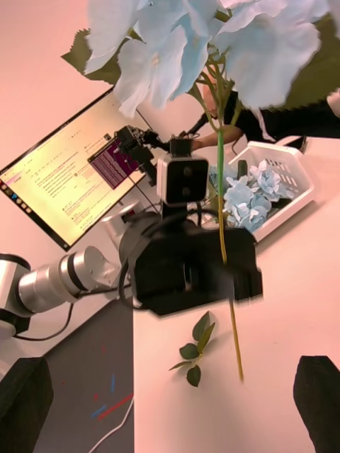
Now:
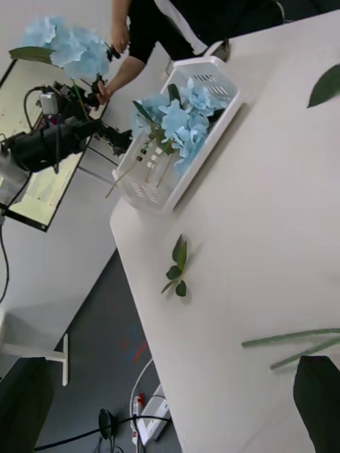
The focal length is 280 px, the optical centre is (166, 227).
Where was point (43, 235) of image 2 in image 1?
[62, 252]
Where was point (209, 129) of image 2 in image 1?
[269, 213]
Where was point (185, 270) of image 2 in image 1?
[203, 354]
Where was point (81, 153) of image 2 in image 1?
[127, 189]
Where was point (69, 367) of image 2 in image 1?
hidden
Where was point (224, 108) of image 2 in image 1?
[290, 198]
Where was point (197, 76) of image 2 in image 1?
[269, 160]
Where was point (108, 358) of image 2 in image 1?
[73, 405]
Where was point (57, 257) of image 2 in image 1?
hidden
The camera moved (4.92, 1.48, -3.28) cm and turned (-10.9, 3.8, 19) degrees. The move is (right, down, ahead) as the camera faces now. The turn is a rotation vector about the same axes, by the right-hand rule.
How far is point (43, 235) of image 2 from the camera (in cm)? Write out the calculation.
Same point in image 1: (62, 252)
Lens distortion: small
With the camera's turn undone = (62, 252) rotated by (10.9, -3.8, -19) degrees = (47, 236)
Shift in x = 47 - 43 = 4 px, too small to triangulate
Depth by eye ~ 254.5 cm
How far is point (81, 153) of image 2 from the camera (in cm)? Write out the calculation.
Same point in image 1: (127, 189)
Lens distortion: small
With the camera's turn undone = (127, 189) rotated by (10.9, -3.8, -19) degrees = (86, 152)
Shift in x = 86 - 81 = 5 px, too small to triangulate
Depth by eye ~ 202.9 cm
